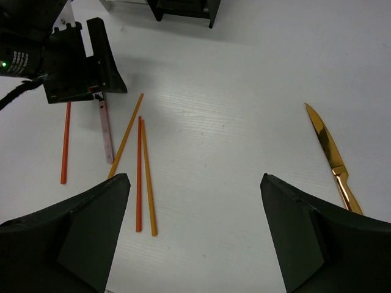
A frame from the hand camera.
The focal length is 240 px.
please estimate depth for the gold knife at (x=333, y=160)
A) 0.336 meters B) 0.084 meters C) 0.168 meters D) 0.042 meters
A
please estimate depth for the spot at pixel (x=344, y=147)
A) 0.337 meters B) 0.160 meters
A
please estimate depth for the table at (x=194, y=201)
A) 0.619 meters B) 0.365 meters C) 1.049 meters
B
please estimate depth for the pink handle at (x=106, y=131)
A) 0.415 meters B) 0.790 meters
A
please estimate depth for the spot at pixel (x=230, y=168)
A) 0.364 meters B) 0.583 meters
A
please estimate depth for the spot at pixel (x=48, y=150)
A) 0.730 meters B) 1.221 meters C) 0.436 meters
C
